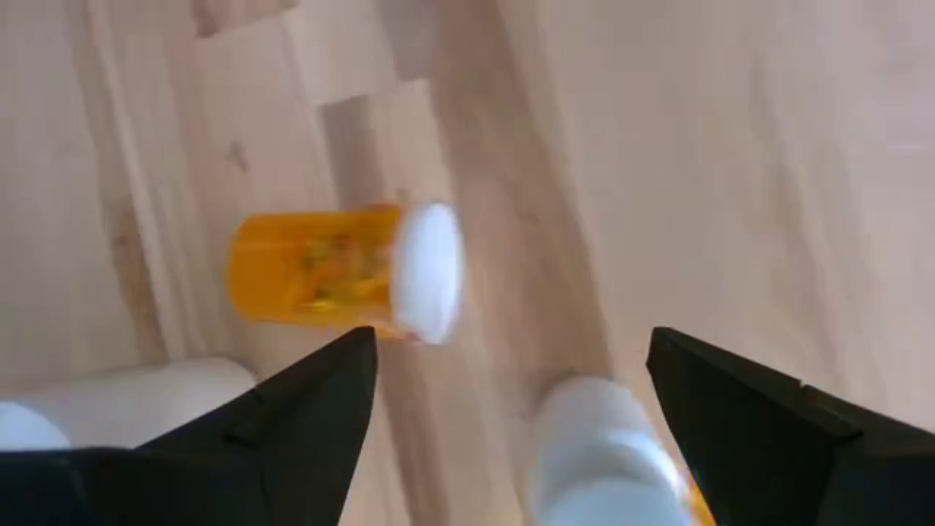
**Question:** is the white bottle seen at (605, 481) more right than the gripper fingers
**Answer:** yes

